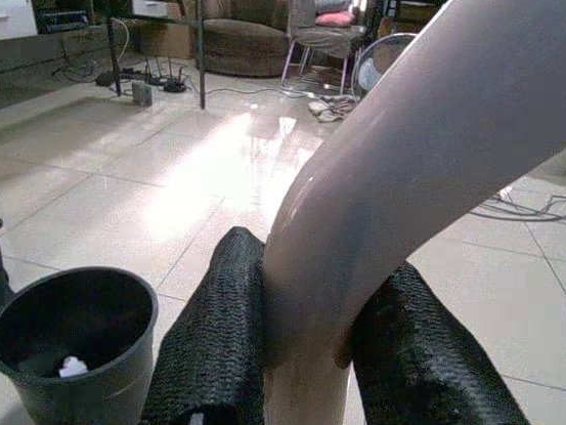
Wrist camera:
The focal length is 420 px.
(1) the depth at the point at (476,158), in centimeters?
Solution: Estimated at 6.0 cm.
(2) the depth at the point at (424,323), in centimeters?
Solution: Estimated at 6.2 cm.
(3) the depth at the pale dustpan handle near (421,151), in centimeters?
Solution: Estimated at 6.0 cm.
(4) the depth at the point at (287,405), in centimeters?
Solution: Estimated at 9.0 cm.
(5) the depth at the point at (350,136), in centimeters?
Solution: Estimated at 6.5 cm.
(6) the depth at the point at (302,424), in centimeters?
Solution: Estimated at 9.5 cm.
